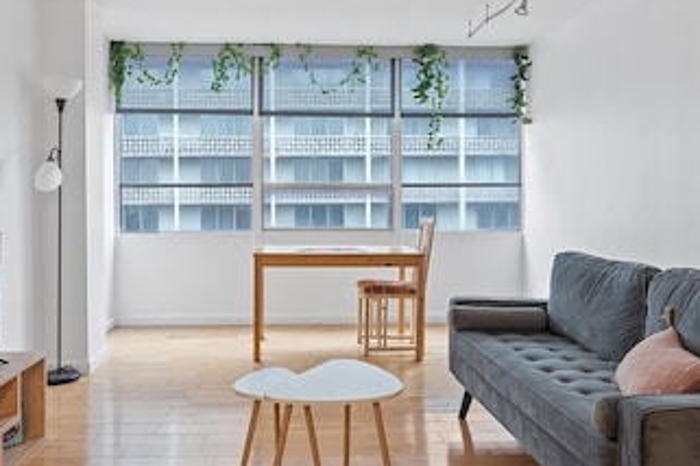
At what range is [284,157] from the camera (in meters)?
6.78

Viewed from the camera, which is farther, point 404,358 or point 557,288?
point 404,358

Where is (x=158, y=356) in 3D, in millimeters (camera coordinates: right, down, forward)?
(-1409, 898, 5266)

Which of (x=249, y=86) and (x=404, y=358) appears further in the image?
(x=249, y=86)

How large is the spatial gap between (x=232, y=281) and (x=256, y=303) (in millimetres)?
1499

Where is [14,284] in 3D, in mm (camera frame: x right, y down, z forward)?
(-1948, 296, 4116)

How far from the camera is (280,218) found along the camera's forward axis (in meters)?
6.79

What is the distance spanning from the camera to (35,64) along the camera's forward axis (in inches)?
176

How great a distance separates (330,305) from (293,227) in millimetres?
807

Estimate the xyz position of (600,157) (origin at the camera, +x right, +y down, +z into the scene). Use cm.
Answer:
(176, -53, 527)

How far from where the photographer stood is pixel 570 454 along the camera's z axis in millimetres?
2449

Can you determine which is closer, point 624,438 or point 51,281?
point 624,438

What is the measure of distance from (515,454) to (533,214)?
366 centimetres

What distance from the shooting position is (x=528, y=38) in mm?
6474

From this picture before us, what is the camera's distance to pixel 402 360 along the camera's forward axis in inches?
209

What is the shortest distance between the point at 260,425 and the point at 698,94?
2879mm

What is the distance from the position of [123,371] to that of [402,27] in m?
3.37

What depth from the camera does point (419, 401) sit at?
13.8 ft

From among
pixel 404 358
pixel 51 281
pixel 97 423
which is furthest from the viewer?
pixel 404 358

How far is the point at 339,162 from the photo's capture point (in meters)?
6.86

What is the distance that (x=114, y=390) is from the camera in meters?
4.29

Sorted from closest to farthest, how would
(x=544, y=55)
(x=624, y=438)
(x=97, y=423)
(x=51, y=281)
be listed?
(x=624, y=438) → (x=97, y=423) → (x=51, y=281) → (x=544, y=55)

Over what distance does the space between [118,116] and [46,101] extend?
2.00 meters
